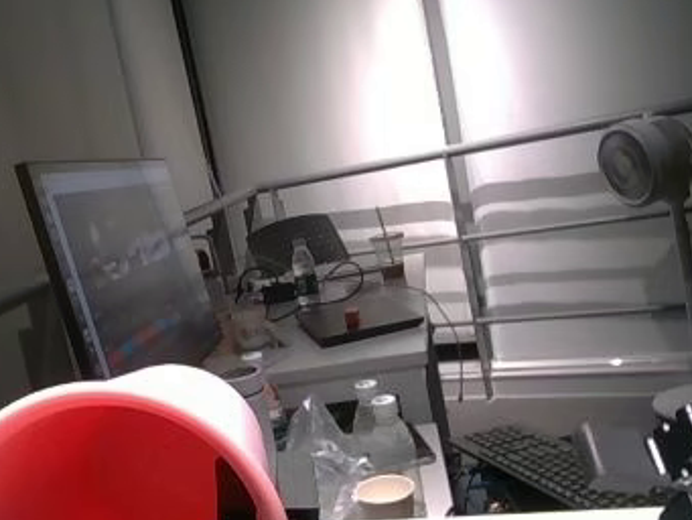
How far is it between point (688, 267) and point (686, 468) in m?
2.545

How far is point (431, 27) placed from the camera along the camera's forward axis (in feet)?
9.894

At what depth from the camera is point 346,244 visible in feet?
10.623

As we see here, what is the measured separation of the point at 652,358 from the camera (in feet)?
10.160

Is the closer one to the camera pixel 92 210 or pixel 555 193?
pixel 92 210

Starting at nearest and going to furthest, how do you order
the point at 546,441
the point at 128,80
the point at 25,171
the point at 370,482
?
the point at 25,171 → the point at 370,482 → the point at 546,441 → the point at 128,80

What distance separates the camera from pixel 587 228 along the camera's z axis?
3059mm

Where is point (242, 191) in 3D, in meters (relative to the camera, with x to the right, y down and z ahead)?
(-0.402, -0.262, 3.041)

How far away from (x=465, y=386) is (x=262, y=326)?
172.7 centimetres

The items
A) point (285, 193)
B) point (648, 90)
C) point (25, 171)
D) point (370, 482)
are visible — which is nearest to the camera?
point (25, 171)

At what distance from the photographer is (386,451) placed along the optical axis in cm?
105.8

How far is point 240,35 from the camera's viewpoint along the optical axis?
10.410ft

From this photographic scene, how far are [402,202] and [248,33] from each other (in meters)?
0.913

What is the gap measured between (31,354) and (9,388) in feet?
0.692

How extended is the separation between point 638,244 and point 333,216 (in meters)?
1.118

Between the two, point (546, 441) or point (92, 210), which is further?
point (546, 441)

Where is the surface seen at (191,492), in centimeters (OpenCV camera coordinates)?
(-3.9, 5.9, 19.9)

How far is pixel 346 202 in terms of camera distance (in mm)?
3235

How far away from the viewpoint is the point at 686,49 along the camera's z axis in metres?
2.869

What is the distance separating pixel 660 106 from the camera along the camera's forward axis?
114.96 inches

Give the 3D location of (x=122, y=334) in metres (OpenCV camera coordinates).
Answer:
(-0.292, 0.097, 1.014)

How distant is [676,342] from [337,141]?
1442mm
